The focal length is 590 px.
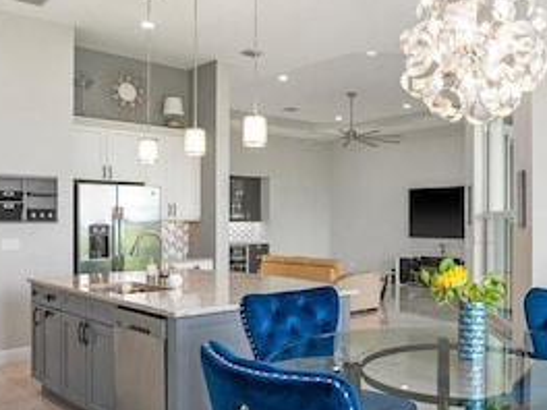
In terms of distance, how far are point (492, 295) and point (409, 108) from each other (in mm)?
7953

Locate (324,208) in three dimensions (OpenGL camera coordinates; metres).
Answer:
(1.14, -0.07, -12.46)

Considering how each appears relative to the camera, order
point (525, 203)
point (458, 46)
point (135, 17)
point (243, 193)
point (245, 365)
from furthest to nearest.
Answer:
1. point (243, 193)
2. point (135, 17)
3. point (525, 203)
4. point (458, 46)
5. point (245, 365)

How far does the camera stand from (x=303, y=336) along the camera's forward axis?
284cm

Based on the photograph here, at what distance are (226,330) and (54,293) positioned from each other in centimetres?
158

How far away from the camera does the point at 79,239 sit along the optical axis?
6.19 metres

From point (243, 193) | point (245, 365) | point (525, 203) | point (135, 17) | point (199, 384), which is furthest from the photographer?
point (243, 193)

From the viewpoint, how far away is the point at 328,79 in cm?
789

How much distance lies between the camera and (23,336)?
5.92 meters

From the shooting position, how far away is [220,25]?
19.1ft

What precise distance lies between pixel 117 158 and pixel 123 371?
347 centimetres

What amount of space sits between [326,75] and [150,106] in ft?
7.35

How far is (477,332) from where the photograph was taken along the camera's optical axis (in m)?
2.11

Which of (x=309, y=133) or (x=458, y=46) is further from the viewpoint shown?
(x=309, y=133)

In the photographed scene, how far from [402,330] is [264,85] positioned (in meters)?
5.96

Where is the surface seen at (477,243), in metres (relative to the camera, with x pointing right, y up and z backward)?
(1.89, -0.35, -5.19)

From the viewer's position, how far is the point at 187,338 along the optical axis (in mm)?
3158

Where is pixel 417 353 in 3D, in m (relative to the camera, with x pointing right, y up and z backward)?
(0.61, -0.62, -2.39)

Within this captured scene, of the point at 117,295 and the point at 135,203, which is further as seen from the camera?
the point at 135,203

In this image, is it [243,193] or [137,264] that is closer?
[137,264]

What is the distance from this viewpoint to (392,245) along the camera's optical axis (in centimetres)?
1114

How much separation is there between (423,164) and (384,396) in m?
9.13

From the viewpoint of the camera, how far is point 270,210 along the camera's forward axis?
38.0ft
